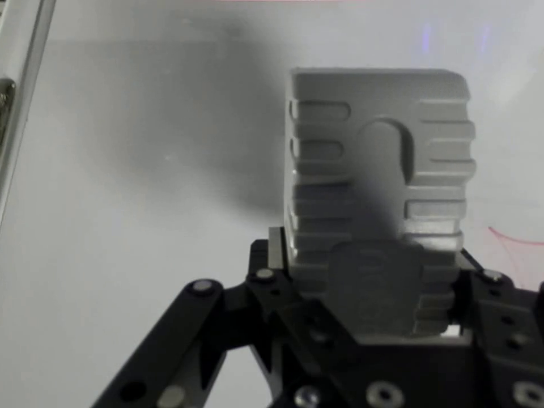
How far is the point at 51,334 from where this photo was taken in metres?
0.378

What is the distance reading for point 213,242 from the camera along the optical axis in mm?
350

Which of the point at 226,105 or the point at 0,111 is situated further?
the point at 0,111

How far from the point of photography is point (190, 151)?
36.8cm

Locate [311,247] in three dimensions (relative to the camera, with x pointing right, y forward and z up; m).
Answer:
(0.013, 0.126, -0.014)

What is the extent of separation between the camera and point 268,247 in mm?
148

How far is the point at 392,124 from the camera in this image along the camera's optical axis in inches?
4.65

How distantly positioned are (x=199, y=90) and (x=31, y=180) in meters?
0.205

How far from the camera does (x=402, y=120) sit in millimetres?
117

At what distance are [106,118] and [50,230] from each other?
127mm

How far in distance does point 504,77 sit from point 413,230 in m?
0.250

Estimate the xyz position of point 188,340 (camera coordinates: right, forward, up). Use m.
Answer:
(-0.020, 0.095, -0.034)

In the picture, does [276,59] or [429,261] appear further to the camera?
[276,59]

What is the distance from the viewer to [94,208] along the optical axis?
15.17 inches

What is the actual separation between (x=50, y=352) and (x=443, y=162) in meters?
0.400

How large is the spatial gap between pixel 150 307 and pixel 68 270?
9.7cm

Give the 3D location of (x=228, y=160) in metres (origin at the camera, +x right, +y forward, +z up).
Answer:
(-0.040, 0.357, 0.040)

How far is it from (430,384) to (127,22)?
442mm

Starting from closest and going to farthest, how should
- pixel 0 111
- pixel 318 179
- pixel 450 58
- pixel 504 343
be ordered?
pixel 504 343 < pixel 318 179 < pixel 450 58 < pixel 0 111

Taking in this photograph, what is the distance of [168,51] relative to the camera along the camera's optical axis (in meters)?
0.391

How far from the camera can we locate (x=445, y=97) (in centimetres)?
11.6

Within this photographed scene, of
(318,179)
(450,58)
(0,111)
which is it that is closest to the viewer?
(318,179)
